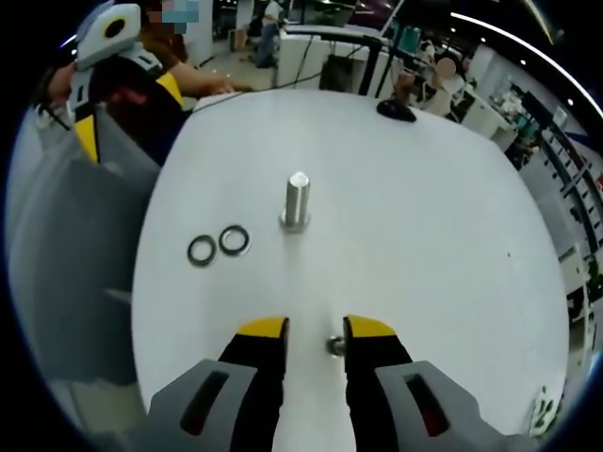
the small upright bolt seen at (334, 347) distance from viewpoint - 0.153m
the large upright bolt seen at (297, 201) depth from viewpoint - 0.174m
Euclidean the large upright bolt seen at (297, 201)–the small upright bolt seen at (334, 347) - 0.134m
